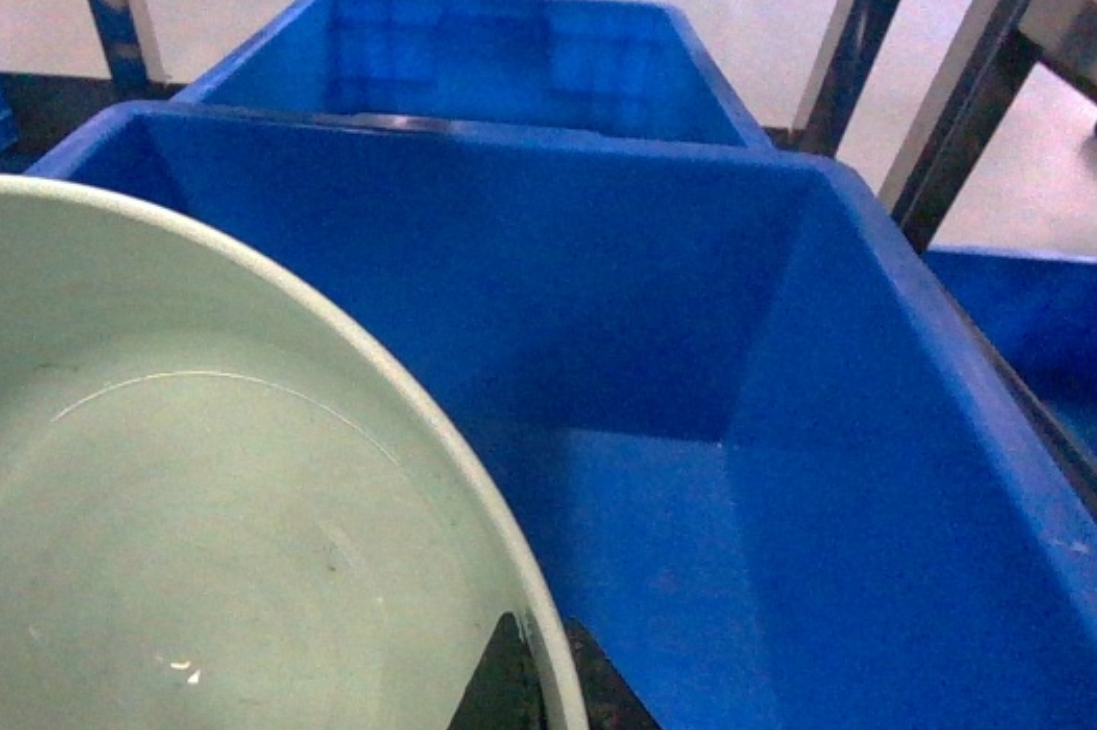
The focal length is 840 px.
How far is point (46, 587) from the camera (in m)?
0.120
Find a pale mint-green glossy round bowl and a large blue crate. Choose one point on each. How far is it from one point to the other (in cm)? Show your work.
Pale mint-green glossy round bowl: at (151, 570), depth ~ 11.8 cm
Large blue crate: at (605, 67), depth ~ 78.2 cm
Difference across the image ~ 41.9 cm
Depth difference = 78.2 - 11.8 = 66.4 cm
Distance = sqrt(difference across the image**2 + depth difference**2) = sqrt(41.9**2 + 66.4**2) = 78.5 cm
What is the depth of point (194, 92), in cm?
47.8
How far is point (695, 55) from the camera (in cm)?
62.6
